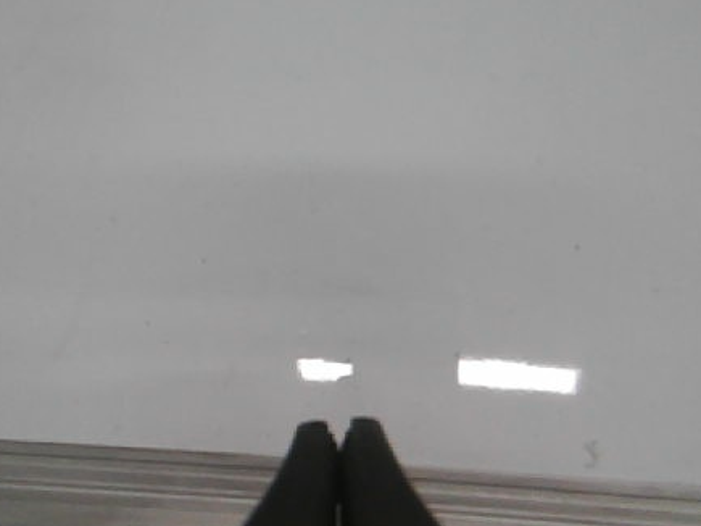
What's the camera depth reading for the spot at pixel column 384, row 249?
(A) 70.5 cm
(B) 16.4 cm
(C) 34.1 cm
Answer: B
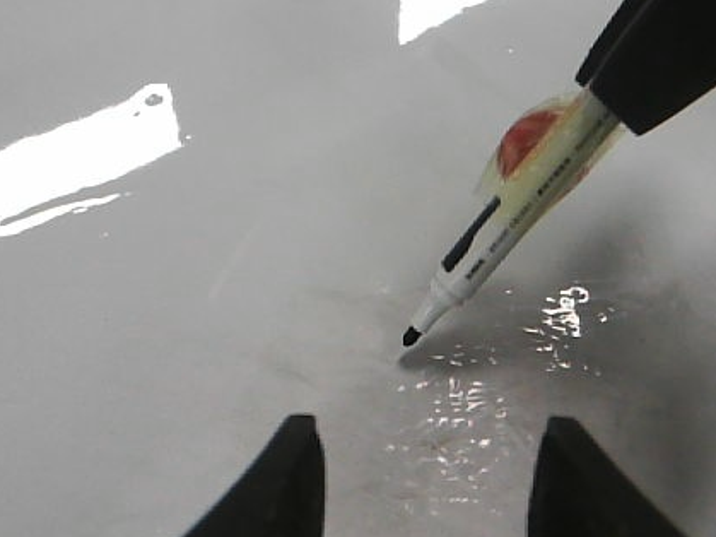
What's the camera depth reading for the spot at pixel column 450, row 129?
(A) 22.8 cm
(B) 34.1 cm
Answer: B
